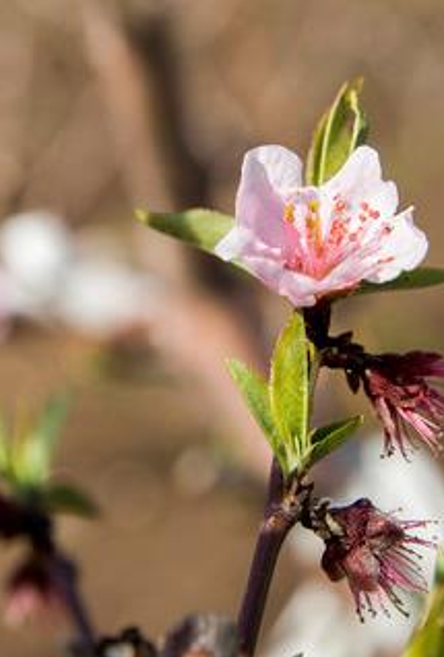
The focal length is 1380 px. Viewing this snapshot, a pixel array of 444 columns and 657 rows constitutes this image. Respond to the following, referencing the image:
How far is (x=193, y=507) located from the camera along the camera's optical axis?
1460 mm

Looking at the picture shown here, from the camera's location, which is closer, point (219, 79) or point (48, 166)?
point (219, 79)

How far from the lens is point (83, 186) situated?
1.50m

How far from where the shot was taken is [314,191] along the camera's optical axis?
0.26 m

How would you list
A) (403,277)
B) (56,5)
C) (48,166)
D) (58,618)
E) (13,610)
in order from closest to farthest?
(403,277)
(13,610)
(58,618)
(56,5)
(48,166)

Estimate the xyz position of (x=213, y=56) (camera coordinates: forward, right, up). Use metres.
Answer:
(1.26, -0.01, 0.25)

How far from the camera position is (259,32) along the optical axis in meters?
1.51

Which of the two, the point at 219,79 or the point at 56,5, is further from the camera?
the point at 219,79

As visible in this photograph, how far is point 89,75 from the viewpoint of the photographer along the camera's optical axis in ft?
5.81

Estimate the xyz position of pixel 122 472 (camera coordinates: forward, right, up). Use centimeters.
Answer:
(152, -11, -16)

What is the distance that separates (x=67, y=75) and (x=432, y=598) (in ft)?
5.11

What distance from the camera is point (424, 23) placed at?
5.88ft

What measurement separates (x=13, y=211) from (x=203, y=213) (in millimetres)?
681

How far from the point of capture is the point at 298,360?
0.82 feet

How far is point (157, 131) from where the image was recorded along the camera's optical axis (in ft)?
2.45

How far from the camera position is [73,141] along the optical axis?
5.34 feet

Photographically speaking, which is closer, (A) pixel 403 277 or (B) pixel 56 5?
(A) pixel 403 277

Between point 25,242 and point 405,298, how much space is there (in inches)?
29.7

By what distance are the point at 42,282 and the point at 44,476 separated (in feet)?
1.58

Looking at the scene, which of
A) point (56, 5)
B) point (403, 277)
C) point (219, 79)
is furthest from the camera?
point (219, 79)

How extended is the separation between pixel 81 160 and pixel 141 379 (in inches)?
29.5

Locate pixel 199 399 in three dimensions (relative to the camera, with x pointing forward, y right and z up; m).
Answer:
(0.87, -0.01, -0.04)
